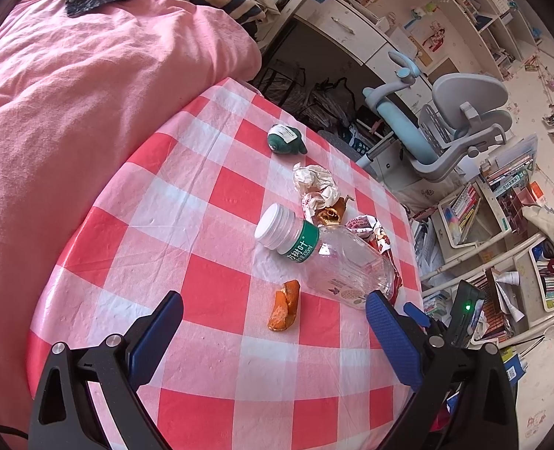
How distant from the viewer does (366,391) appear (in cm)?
19.4

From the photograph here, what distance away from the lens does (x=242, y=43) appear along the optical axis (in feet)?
1.259

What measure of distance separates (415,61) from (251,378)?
1824mm

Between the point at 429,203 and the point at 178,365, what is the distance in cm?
113.9

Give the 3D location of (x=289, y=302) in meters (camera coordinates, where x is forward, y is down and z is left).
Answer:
(0.179, 0.063, -0.010)

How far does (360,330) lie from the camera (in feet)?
0.772

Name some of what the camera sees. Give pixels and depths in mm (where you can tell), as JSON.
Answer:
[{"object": "orange peel", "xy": [284, 309], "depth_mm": 172}, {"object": "crumpled paper wad", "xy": [313, 179], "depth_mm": 259}, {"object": "red-and-white checked tablecloth", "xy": [207, 359], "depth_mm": 138}, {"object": "empty clear plastic bottle", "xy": [333, 262]}, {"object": "pink quilt", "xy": [71, 100]}, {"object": "small green pouch", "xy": [286, 138], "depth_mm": 291}]

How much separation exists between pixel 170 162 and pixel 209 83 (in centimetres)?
19.9

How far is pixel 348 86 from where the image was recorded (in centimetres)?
133.4

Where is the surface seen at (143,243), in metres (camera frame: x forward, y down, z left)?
(0.150, 0.013, 0.101)

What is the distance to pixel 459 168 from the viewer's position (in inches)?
36.39

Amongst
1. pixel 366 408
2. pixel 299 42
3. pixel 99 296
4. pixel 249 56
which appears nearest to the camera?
pixel 99 296

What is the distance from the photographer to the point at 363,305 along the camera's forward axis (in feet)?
0.786

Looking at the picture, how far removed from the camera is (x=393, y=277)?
23.7 cm

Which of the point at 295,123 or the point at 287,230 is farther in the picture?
the point at 295,123

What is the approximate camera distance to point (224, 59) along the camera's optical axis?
0.333m

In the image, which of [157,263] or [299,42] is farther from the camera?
[299,42]

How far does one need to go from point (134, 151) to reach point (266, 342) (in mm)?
212
